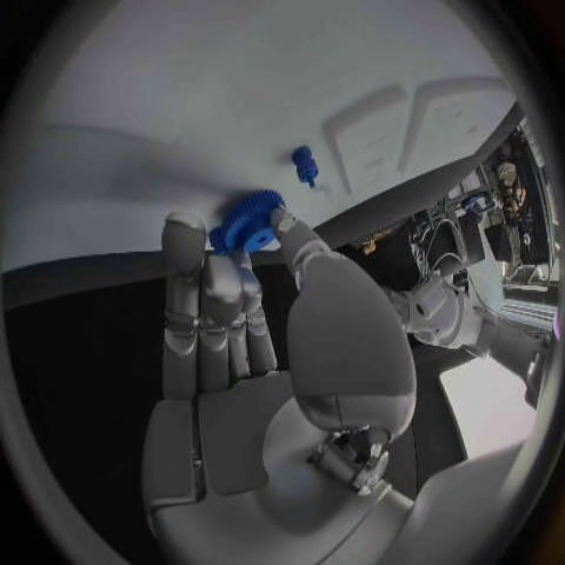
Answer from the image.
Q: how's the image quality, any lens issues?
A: It's a fisheye view with dark rounded corners, and it looks fairly dim and a bit soft.
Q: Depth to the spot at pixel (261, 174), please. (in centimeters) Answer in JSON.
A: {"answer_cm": 9.9}
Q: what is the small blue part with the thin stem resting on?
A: It's resting on the pale grey-white surface.
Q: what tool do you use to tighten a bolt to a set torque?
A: a torque wrench
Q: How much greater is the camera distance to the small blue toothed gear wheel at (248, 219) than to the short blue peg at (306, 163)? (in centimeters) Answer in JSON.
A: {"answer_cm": 3.3}
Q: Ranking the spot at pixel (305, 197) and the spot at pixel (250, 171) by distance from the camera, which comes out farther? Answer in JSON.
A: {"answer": "spot at pixel (305, 197)"}
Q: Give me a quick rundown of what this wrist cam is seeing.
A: A grey robotic hand has its thumb and fingers at a blue toothed gear by the edge of a pale surface. A smaller blue part lies on the surface beyond it. On the right there's another robotic arm or hand and a cluttered background with equipment.
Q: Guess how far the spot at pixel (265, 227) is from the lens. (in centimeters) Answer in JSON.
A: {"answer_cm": 12.2}
